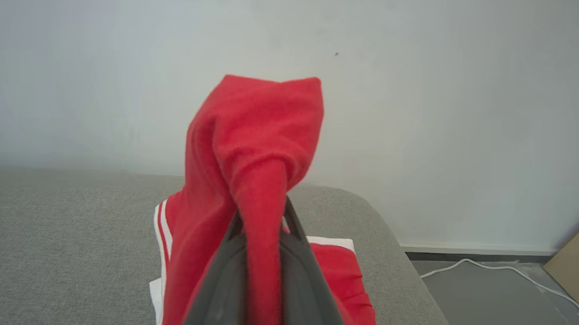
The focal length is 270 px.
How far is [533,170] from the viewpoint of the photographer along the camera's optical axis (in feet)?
2.090

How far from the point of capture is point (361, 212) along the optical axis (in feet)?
1.237

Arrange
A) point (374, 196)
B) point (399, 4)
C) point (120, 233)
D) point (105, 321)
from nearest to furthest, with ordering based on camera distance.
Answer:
1. point (105, 321)
2. point (120, 233)
3. point (399, 4)
4. point (374, 196)

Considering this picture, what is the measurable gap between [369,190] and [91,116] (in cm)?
60.6

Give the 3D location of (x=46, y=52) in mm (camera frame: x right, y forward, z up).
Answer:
(-414, 438, 189)

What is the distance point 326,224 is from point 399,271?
9.9cm

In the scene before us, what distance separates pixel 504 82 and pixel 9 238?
76.9 centimetres

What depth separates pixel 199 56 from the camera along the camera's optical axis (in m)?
0.464

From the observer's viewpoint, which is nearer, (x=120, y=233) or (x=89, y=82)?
(x=120, y=233)

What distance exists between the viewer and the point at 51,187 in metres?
0.281

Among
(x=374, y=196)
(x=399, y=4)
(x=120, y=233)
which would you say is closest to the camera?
(x=120, y=233)

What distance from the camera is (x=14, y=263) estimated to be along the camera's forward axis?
0.652 feet

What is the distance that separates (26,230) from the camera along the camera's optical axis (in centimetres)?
22.6

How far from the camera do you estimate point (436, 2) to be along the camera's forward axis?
0.461 meters

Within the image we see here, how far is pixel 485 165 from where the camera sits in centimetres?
61.9

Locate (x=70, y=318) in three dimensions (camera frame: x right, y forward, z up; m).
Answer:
(-0.168, 0.176, -0.118)

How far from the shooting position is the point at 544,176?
651mm

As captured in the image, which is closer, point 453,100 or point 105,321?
point 105,321

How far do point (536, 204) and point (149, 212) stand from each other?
2.969 feet

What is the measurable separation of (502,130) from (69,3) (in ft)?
2.716

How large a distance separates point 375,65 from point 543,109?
1.248 ft

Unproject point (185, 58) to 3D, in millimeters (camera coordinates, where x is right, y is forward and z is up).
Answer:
(-178, 464, 177)

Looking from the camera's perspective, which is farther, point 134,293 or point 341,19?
point 341,19
